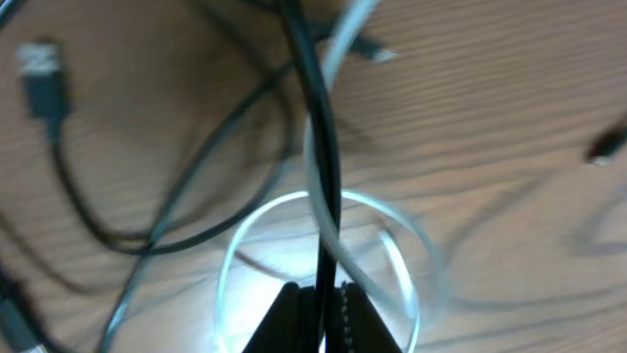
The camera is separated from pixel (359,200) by 21 cm.
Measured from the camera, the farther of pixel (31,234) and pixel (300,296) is pixel (31,234).
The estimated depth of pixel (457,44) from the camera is 21 cm.
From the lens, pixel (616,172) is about 22 cm away.
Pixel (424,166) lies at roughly 21 cm from the camera.
